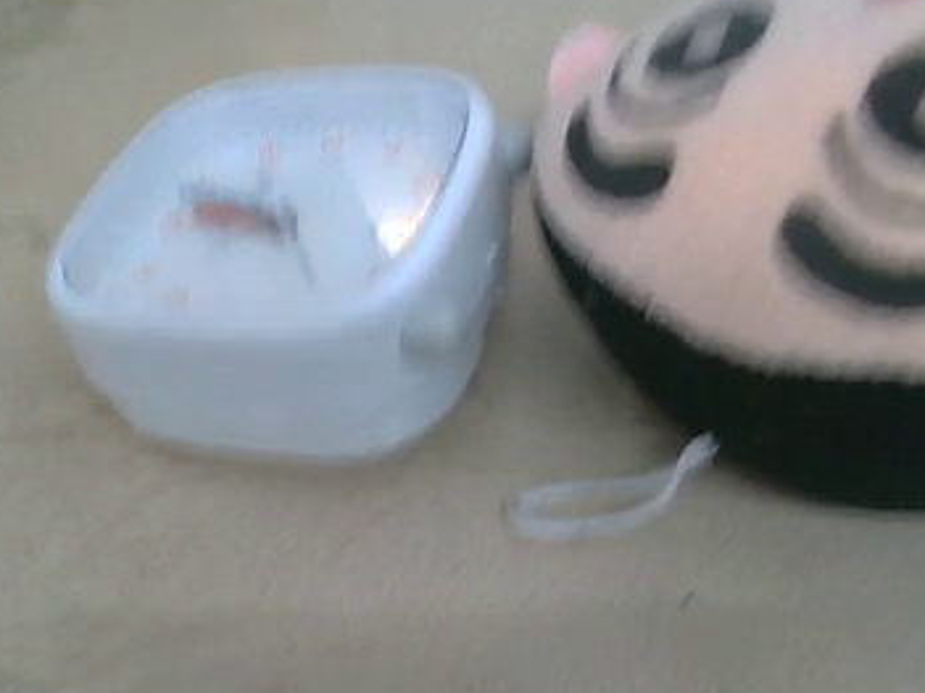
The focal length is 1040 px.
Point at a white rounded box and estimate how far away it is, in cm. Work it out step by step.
Location: (280, 259)
Edge pixels: (72, 218), (495, 290)
Size in the image = √((495 - 72)² + (290 - 218)²) = 429 px
Real size ≈ 9.2 cm
Distance from the camera = focal length · real size / size in the image = 1040 · 9.2 / 429 = 22.3 cm
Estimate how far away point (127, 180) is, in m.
0.227
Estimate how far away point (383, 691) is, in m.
0.192
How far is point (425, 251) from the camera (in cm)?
19.7
